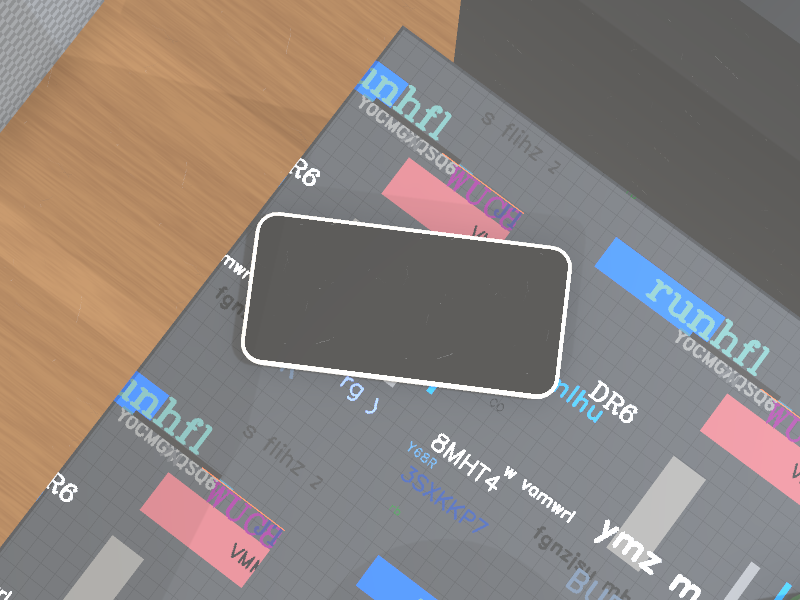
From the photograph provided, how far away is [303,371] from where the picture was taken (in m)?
0.919

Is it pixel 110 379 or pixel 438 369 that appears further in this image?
pixel 110 379

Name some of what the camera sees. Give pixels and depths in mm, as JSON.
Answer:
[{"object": "phone", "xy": [406, 305], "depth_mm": 914}]

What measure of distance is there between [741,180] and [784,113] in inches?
6.16

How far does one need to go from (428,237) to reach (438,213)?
0.054 feet

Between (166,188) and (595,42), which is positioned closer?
(595,42)

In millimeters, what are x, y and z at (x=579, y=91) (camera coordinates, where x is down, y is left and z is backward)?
(-128, -110, -1131)

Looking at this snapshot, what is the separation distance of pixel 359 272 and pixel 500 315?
7.3cm

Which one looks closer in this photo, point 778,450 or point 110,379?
point 778,450

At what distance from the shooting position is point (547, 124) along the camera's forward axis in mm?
1262

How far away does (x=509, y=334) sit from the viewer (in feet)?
2.995

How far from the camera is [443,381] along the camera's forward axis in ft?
2.986

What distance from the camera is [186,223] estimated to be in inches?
65.64

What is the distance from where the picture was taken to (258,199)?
1.670 metres

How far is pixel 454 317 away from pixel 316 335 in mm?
69

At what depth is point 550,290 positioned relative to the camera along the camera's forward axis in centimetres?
91.5

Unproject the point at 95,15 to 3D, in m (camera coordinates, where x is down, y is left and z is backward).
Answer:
(-0.260, 0.278, -1.689)

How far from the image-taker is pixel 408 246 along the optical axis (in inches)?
36.13
